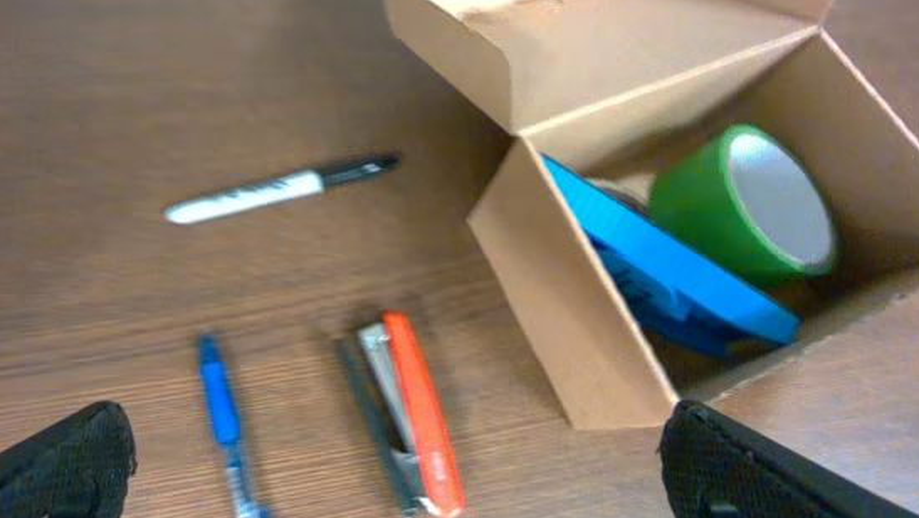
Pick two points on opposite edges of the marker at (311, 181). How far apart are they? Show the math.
Real span ≈ 13.9 cm
Edge pixels: (167, 216), (399, 161)
Span in pixels = √((399 − 167)² + (216 − 161)²) = 238 px
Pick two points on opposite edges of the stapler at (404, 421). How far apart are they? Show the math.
Real span ≈ 3.8 cm
Edge pixels: (371, 434), (440, 408)
Span in pixels = √((440 − 371)² + (434 − 408)²) = 74 px
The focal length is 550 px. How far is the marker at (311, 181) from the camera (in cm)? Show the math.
Depth = focal length × real span / span in pixels = 550 × 13.9 / 238 = 32.1 cm
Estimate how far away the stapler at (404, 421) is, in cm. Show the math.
Depth = focal length × real span / span in pixels = 550 × 3.8 / 74 = 28.2 cm
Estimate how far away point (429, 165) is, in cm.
34.8
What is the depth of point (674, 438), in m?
0.092
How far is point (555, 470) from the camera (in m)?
0.292
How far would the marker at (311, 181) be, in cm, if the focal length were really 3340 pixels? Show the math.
Depth = focal length × real span / span in pixels = 3340 × 13.9 / 238 = 195.1 cm
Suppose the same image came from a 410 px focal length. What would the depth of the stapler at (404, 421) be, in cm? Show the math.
Depth = focal length × real span / span in pixels = 410 × 3.8 / 74 = 21.1 cm
